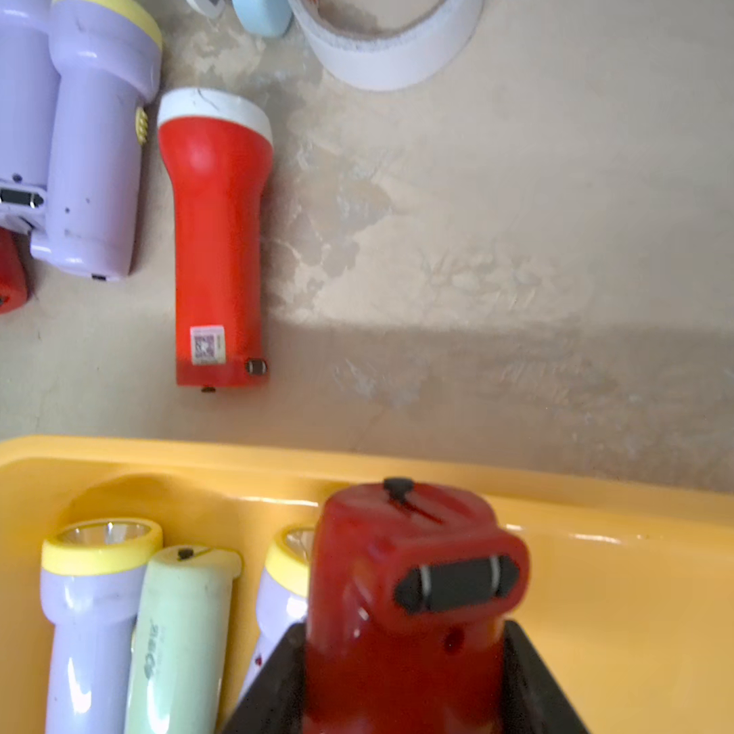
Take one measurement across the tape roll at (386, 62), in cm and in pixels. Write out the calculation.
True span ≈ 7.3 cm
Opposite edges: (308, 42), (467, 42)
Span in pixels = 467 - 308 = 159 px
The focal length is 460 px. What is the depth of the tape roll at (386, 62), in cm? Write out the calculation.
Depth = focal length × true span / span in pixels = 460 × 7.3 / 159 = 21.1 cm
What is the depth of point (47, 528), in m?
0.20
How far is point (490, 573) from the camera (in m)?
0.07
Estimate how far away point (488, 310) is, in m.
0.21
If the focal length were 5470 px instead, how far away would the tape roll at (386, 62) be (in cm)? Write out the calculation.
Depth = focal length × true span / span in pixels = 5470 × 7.3 / 159 = 251.1 cm
